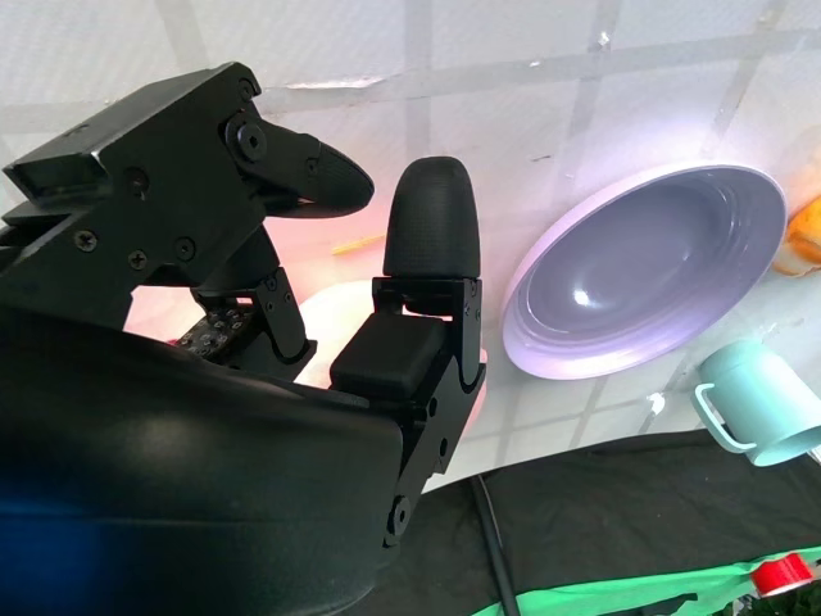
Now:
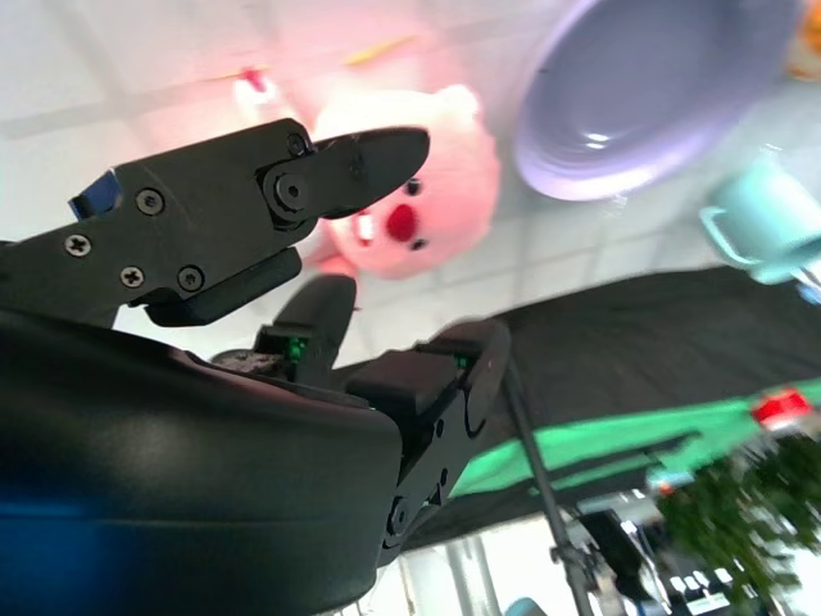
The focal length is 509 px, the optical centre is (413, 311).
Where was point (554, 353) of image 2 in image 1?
[540, 502]
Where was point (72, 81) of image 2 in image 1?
hidden
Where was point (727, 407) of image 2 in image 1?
[725, 571]
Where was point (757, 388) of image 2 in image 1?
[758, 553]
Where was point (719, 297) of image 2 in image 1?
[708, 446]
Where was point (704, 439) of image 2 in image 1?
[699, 599]
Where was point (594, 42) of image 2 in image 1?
[584, 240]
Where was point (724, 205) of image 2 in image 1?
[716, 382]
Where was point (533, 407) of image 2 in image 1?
[516, 564]
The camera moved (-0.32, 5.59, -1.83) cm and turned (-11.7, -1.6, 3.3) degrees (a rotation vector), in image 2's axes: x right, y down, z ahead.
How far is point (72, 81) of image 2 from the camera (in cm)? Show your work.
In image 1: hidden, so can't triangulate
Estimated depth ≈ 25.6 cm
